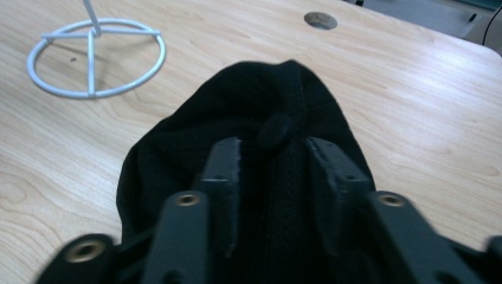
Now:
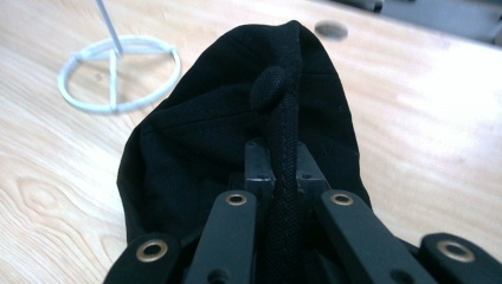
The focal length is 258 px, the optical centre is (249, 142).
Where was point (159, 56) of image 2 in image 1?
[141, 39]
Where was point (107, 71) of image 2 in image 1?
[83, 54]
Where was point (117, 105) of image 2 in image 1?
[96, 91]
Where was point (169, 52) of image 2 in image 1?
[153, 36]
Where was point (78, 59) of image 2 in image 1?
[50, 41]
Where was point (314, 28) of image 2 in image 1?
[303, 18]
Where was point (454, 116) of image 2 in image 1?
[440, 109]
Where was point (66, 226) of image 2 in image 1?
[39, 223]
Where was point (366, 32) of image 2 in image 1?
[355, 24]
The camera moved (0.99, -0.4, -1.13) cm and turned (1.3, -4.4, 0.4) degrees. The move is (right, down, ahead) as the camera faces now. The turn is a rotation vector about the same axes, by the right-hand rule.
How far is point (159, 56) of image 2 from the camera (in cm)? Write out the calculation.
Same point in image 1: (141, 39)
Lens distortion: small
Corrected for the turn = (141, 39) rotated by (-1.3, 4.4, -0.4) degrees = (164, 49)
Shift in y = 49 − 56 = -7 px, too small to triangulate
Estimated depth ≈ 32.5 cm
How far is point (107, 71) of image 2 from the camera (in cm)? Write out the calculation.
Same point in image 1: (83, 54)
Lens distortion: small
Corrected for the turn = (83, 54) rotated by (-1.3, 4.4, -0.4) degrees = (110, 65)
Shift in y = 65 − 71 = -6 px, too small to triangulate
Estimated depth ≈ 30.3 cm
